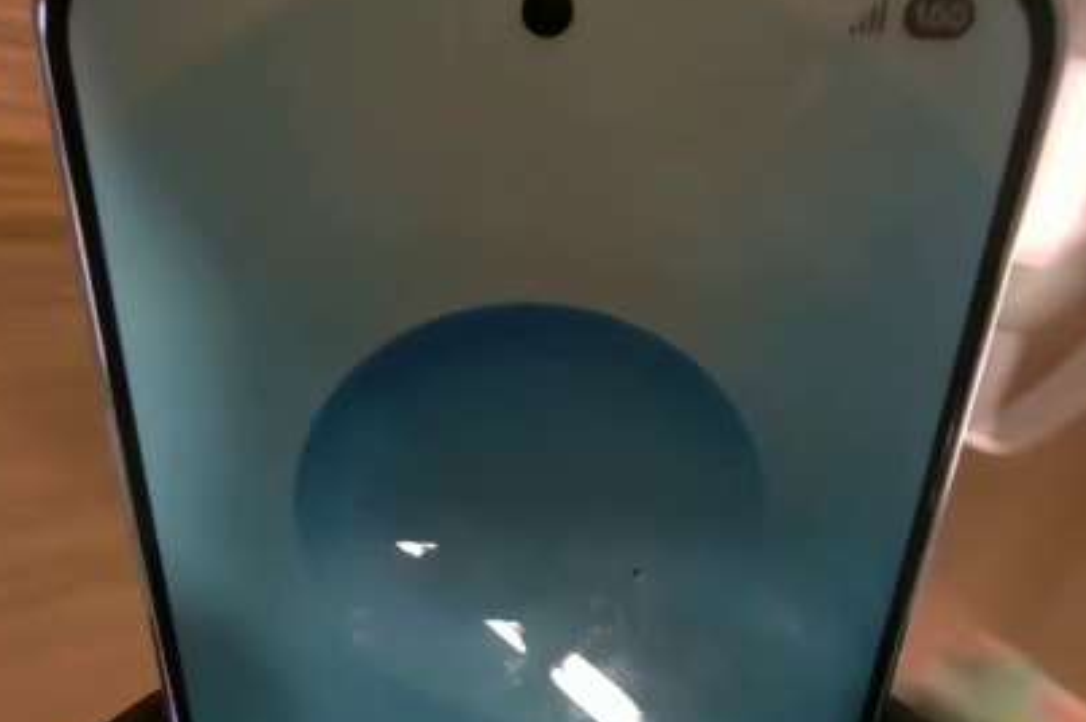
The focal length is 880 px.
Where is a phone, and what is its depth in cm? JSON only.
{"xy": [545, 203], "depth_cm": 6.4}
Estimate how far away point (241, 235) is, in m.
0.07
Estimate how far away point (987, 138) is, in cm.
6.3
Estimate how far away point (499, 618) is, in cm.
7.7
